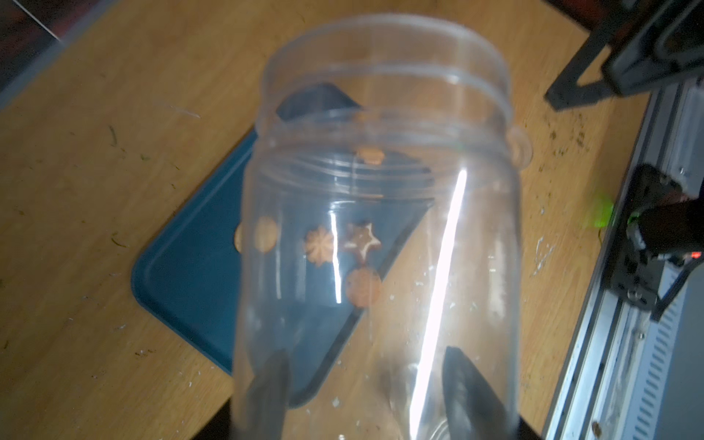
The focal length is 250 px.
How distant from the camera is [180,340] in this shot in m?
0.251

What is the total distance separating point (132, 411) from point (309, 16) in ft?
1.568

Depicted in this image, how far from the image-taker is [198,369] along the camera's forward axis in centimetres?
24.9

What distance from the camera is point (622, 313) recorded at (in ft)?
1.088

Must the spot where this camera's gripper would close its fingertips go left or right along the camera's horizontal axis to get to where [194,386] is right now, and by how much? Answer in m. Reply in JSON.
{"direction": "left", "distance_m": 0.167}

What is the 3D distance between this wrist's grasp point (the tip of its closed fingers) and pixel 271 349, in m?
0.295

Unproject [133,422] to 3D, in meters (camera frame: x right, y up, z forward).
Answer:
(-0.217, -0.178, 0.234)

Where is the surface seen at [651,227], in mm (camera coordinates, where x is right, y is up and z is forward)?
(391, -6, 330)

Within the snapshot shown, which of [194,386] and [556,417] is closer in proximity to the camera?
[194,386]

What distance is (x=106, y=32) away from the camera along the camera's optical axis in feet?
0.981

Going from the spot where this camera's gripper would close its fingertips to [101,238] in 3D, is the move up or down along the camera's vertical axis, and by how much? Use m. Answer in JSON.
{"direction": "up", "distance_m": 0.035}

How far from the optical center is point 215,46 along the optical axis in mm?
317

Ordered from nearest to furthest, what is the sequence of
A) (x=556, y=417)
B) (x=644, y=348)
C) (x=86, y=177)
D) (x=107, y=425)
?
(x=107, y=425) → (x=86, y=177) → (x=556, y=417) → (x=644, y=348)

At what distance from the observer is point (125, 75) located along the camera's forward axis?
0.961 ft

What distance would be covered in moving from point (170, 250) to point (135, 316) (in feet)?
0.221

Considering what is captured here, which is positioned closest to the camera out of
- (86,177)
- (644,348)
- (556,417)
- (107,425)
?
(107,425)

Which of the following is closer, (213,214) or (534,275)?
(213,214)

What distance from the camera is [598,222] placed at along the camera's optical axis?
35.7 centimetres

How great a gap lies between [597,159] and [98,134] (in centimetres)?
66.7

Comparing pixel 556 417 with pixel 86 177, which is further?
pixel 556 417

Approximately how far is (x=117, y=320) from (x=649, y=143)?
0.759 metres

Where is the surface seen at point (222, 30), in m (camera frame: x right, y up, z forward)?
(-0.181, 0.235, 0.322)

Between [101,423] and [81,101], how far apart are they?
0.317 meters

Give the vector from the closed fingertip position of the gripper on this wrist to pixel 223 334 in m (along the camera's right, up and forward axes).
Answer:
(-0.143, -0.058, 0.160)

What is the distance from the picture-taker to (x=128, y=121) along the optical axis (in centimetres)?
28.3

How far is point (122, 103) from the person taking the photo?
0.286m

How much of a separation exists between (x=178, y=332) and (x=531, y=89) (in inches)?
21.95
